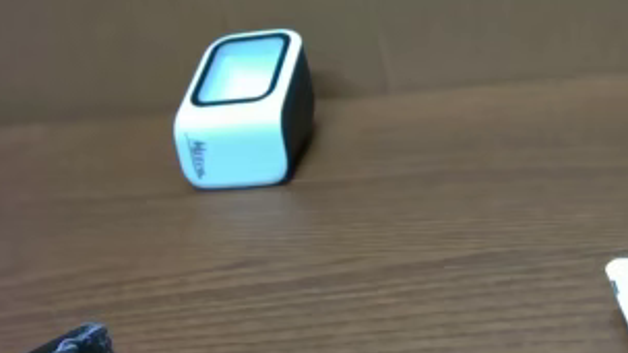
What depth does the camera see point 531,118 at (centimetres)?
53.6 cm
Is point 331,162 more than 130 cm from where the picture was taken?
no
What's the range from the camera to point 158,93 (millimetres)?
742 mm
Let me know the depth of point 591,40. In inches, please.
22.0 in
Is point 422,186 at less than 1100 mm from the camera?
yes
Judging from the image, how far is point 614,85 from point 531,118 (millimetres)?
90 mm
